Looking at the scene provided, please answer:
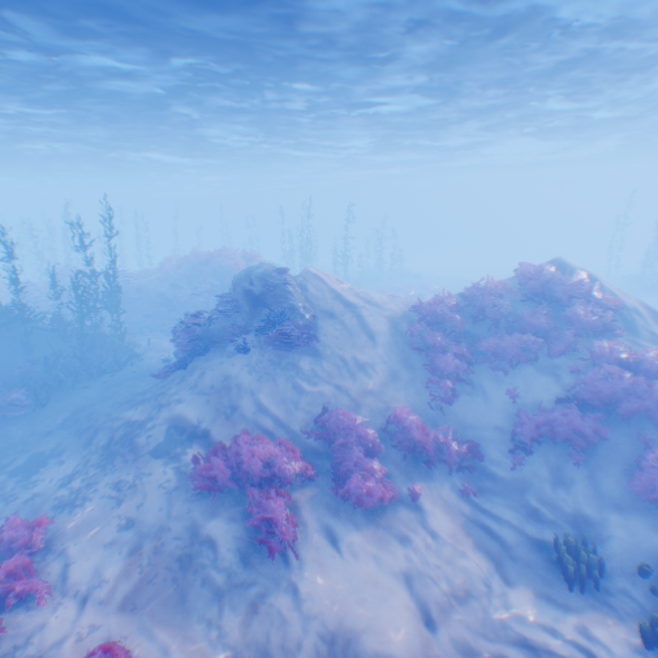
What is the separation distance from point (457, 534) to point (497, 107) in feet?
80.9

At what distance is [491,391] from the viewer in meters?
13.2

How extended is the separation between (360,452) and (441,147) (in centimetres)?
3629

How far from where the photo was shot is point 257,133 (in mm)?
29599

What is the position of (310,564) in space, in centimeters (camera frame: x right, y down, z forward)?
(-39, 452, 827)

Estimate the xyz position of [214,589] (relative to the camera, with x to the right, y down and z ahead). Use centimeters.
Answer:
(-211, 469, 765)

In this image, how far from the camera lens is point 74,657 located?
6471 mm

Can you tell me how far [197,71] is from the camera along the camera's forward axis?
16.9 meters

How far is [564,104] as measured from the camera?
2527 centimetres

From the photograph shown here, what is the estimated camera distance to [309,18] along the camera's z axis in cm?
1293

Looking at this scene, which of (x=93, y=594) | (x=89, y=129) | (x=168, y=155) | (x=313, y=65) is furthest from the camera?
(x=168, y=155)

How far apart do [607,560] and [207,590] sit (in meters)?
8.17

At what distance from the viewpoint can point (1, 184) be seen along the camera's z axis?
56.6 m

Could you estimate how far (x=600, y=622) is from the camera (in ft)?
27.2

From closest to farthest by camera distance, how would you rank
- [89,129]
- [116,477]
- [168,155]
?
1. [116,477]
2. [89,129]
3. [168,155]

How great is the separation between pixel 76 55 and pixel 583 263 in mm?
59381

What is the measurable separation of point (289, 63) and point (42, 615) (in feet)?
61.6

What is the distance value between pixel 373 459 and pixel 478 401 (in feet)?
14.6

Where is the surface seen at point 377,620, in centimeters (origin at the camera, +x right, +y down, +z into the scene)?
(80, 508, 765)

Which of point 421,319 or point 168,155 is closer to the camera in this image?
point 421,319

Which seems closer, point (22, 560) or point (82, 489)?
point (22, 560)

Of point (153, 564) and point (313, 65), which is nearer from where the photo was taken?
point (153, 564)

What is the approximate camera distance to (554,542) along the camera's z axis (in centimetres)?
971
